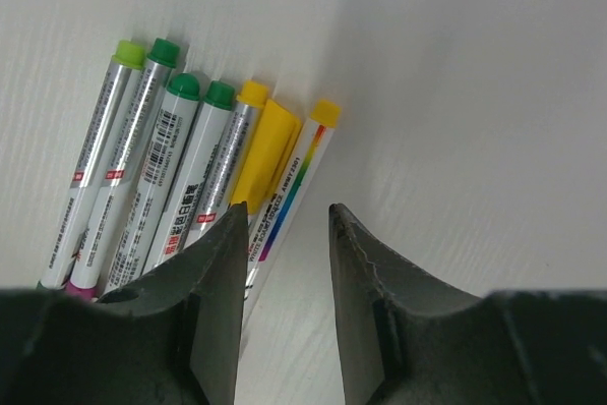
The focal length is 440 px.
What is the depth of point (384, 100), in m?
0.160
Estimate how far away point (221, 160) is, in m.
0.156
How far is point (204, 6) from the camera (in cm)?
15.4
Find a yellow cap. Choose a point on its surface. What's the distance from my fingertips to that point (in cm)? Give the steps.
Where the fingertips would meet: at (287, 211), depth ≈ 15.0 cm
Yellow cap: at (278, 127), depth ≈ 15.4 cm
Forward = object depth - fingertip depth = 15.4 - 15.0 = 0.4 cm
Right of the fingertips ≈ -0.3 cm
Down from the fingertips ≈ -2.9 cm
Distance = √(forward² + right² + down²) = √(0.4² + (-0.3)² + (-2.9)²) = 2.9 cm
